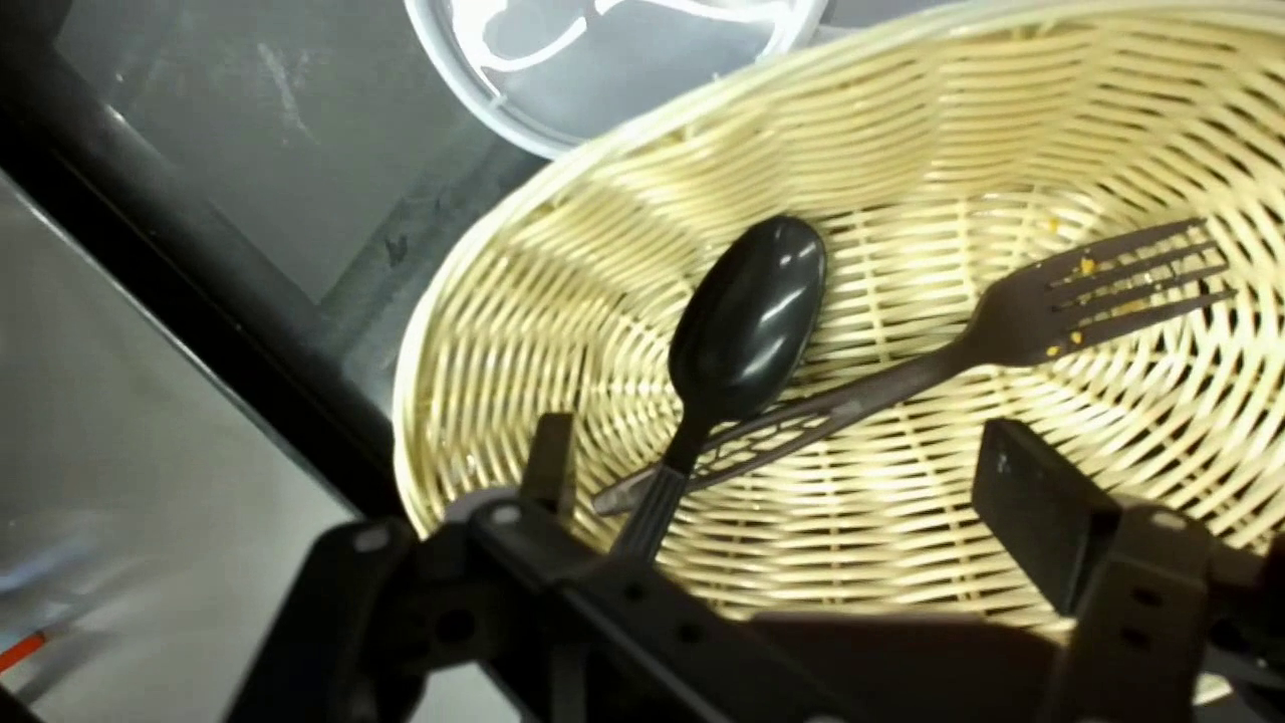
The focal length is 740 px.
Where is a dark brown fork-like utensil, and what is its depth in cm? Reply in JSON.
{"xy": [1055, 309], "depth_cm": 18.6}
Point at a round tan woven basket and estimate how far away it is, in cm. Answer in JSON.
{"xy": [1001, 132], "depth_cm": 15.9}
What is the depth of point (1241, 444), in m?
0.17
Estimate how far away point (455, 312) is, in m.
0.17
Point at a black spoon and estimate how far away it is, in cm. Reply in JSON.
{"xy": [747, 322], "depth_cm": 20.0}
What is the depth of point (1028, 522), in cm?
14.0
